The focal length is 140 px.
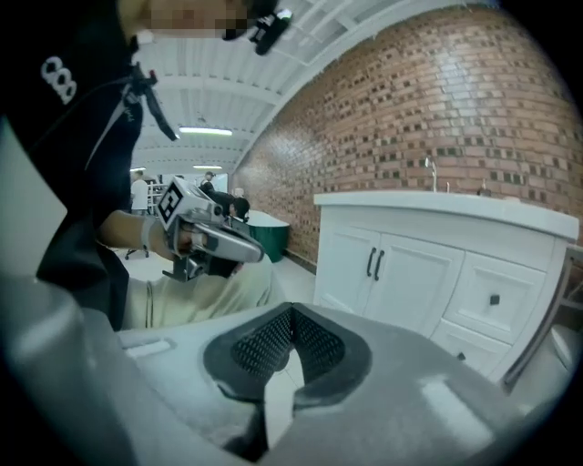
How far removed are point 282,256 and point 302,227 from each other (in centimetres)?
57.7

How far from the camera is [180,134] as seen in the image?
279.5cm

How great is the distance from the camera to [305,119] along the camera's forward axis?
143.9 centimetres

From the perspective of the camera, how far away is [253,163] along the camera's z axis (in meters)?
3.23

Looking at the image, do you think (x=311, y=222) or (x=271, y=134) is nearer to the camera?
(x=311, y=222)

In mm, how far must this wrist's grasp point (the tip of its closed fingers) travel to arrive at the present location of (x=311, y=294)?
1204

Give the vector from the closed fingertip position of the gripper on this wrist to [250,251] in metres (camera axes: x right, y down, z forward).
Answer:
(-0.049, -0.028, 0.071)

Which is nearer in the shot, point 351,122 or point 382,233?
point 382,233

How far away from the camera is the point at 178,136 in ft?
9.34

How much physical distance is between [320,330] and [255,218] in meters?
2.08

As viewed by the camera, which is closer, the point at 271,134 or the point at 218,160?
the point at 271,134

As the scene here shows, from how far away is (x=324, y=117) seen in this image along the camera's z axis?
1.19 metres

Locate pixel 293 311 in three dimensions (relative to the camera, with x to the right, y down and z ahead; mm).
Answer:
(1, 62, 100)

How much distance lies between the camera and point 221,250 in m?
0.17

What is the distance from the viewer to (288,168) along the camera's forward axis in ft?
6.12

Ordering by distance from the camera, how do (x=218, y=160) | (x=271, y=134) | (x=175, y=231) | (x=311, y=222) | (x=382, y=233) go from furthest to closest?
(x=218, y=160) → (x=271, y=134) → (x=311, y=222) → (x=382, y=233) → (x=175, y=231)

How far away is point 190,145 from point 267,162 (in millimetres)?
3548

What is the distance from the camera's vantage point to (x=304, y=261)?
1677 millimetres

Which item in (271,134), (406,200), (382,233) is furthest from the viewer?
(271,134)

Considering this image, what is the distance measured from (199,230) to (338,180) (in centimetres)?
123.6

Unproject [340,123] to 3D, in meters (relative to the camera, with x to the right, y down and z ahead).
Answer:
(0.451, -1.027, 1.045)

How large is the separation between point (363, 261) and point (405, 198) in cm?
30.6

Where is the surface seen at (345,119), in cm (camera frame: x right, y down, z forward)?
(48.6, -102.7, 98.9)

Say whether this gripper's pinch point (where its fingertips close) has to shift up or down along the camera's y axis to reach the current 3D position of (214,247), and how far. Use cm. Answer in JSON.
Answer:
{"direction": "up", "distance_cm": 3.4}

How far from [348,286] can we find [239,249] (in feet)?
1.99

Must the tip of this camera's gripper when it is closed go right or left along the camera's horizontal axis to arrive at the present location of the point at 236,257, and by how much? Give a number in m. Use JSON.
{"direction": "left", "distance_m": 0.067}

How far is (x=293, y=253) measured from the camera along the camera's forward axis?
73.34 inches
